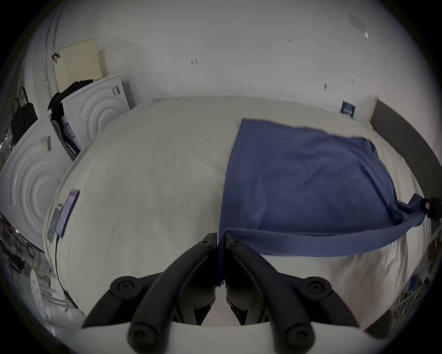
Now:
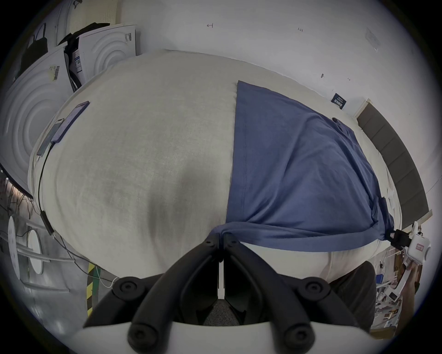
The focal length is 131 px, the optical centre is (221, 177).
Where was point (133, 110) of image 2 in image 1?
[111, 218]
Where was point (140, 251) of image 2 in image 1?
out of view
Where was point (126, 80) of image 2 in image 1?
[108, 157]
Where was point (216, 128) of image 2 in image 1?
hidden
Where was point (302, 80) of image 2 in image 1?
[306, 93]
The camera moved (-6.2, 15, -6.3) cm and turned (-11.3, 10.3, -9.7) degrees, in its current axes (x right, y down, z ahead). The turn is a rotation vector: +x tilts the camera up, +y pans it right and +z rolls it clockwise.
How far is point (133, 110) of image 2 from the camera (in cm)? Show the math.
Same point in image 1: (111, 218)
Lens distortion: too large to triangulate
Depth by eye: about 21.6 cm
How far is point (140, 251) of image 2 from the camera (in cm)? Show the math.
Same point in image 1: out of view, so can't triangulate
Depth by eye: about 12.5 cm
